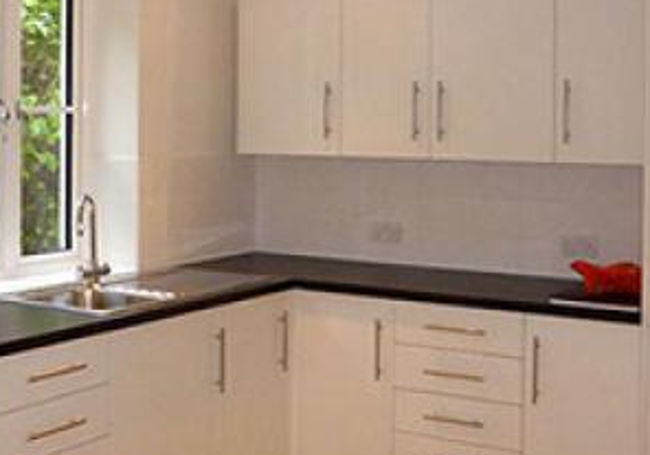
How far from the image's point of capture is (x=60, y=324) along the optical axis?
3.33 metres

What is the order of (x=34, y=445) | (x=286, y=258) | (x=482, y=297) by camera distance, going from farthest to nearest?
(x=286, y=258) > (x=482, y=297) > (x=34, y=445)

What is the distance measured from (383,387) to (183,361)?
2.57 feet

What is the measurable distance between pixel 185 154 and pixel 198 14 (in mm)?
583

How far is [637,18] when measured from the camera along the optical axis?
3.97 metres

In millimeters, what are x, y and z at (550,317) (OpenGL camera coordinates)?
(735, -295, -3856)

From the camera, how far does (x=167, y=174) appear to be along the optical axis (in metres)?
4.62

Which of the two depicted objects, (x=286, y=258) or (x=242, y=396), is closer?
(x=242, y=396)

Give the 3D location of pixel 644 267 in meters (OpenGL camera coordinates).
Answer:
(1.00, -0.12, -3.70)

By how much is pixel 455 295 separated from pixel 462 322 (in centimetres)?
9

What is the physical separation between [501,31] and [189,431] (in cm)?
180

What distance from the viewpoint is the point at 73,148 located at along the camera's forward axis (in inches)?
176

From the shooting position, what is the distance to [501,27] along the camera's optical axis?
421cm

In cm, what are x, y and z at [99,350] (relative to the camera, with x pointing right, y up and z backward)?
(-67, -37, -340)

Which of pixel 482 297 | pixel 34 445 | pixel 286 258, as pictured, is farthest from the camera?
pixel 286 258

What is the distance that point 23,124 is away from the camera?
4182 mm

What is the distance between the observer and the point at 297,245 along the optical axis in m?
5.06

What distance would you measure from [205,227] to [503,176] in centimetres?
125

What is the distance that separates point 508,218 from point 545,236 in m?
0.16

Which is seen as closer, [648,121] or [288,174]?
[648,121]

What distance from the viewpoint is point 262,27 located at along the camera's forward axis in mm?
4739

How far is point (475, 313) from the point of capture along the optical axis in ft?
13.0

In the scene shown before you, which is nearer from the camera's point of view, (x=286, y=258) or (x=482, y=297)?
(x=482, y=297)
